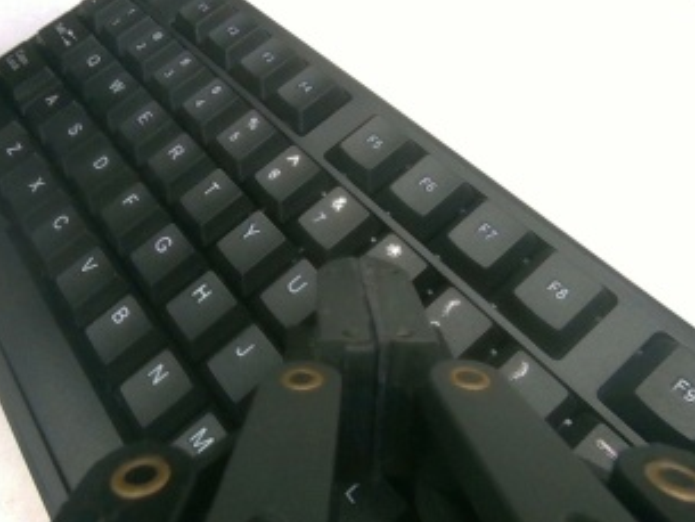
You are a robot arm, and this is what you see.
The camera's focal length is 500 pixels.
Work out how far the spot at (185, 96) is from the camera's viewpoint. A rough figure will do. 15 centimetres
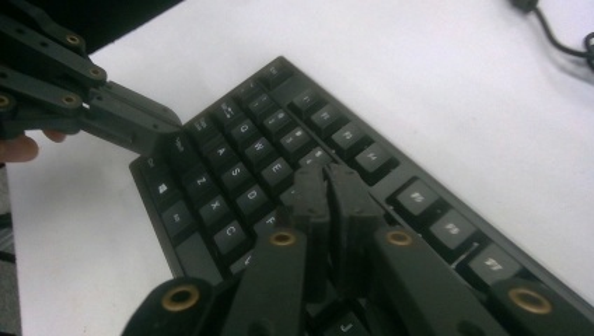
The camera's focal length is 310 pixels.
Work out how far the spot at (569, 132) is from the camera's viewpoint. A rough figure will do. 16 centimetres
